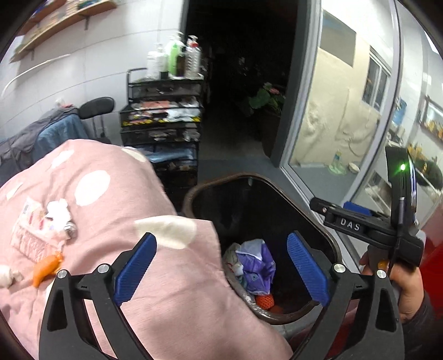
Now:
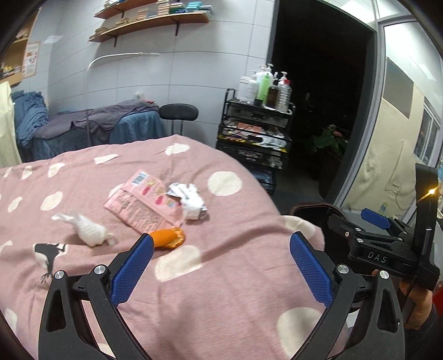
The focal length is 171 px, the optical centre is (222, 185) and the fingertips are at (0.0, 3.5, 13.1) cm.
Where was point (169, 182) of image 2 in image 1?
[48, 201]
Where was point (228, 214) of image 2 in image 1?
[88, 228]
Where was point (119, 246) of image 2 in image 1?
[24, 281]
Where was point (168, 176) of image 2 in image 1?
[48, 196]
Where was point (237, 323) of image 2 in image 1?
out of view
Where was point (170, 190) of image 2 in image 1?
[47, 212]
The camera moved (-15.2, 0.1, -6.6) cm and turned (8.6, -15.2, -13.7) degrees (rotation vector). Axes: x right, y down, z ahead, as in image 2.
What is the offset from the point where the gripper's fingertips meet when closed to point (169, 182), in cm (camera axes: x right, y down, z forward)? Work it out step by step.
In image 1: (48, 201)
Lens distortion: too large to triangulate
Depth by eye ≈ 32.3 cm
Right of the camera ≈ -10.2 cm
Down from the camera ≈ -0.8 cm
From the fingertips = (right, down, depth) − fingertips = (-10.2, -0.8, 32.3) − (0.0, 3.5, 13.1) = (-10.2, -4.3, 19.2) cm
If I closed now, would that point be between the fingertips? no
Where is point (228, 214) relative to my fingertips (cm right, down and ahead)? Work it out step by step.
In image 1: (88, 228)
Lens distortion: too large to triangulate
Depth by eye ≈ 27.1 cm
Right of the camera = (x − centre x) × depth ÷ focal length = (228 − 222) × 27.1 ÷ 171 = 1.0 cm
Down from the camera = (y − centre y) × depth ÷ focal length = (214 − 185) × 27.1 ÷ 171 = 4.6 cm
From the fingertips = (right, down, depth) − fingertips = (1.0, 4.6, 27.1) − (0.0, 3.5, 13.1) = (1.0, 1.1, 14.0) cm
If I closed now, would that point be between the fingertips? no
